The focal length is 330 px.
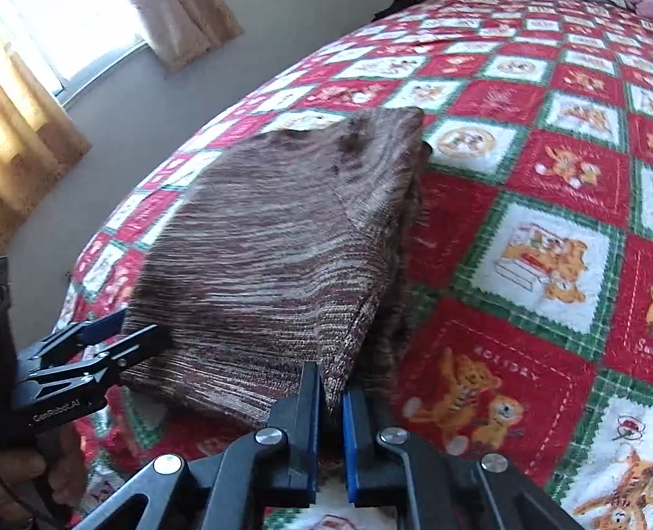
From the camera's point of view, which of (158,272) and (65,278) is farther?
(65,278)

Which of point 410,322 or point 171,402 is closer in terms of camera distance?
point 410,322

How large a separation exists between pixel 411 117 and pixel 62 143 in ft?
4.070

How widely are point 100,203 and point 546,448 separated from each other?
1.417m

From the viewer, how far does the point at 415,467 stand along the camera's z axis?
0.061m

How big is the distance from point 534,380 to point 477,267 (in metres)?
0.070

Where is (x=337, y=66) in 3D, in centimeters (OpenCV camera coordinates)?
(2.0, -35.4, 50.7)

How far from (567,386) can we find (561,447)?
0.091 feet

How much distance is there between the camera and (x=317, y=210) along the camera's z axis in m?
0.180

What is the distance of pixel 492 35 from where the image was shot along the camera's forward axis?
421mm

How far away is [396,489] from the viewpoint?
0.059 m

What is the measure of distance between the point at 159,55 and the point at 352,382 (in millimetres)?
1428

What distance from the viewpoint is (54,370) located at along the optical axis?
143 mm

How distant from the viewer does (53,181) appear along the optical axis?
33.94 inches

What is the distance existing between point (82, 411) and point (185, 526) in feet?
0.434

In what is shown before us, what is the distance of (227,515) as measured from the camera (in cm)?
4.7

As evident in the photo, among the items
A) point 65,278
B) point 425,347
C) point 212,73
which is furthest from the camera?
point 212,73

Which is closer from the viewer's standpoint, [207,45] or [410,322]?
[410,322]

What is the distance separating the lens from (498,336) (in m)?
0.138

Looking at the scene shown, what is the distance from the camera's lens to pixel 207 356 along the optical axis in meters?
0.167

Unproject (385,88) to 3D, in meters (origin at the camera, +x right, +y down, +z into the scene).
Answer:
(0.075, -0.228, 0.374)

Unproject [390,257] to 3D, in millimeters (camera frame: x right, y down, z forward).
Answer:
(27, -3, 137)

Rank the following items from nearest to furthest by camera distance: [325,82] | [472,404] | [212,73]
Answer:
[472,404] < [325,82] < [212,73]
